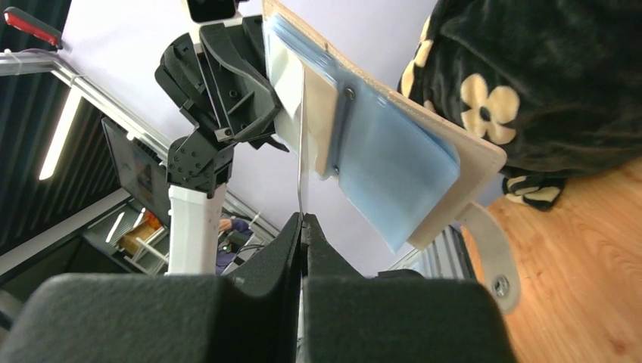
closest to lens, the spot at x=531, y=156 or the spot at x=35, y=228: The spot at x=531, y=156.
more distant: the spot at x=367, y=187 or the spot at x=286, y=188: The spot at x=286, y=188.
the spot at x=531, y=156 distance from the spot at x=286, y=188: 479 mm.
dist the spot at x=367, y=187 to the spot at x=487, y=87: 334 mm.
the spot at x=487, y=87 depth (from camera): 430 mm.
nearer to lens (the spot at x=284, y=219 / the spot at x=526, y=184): The spot at x=526, y=184.
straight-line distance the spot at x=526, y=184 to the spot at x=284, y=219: 505 mm.
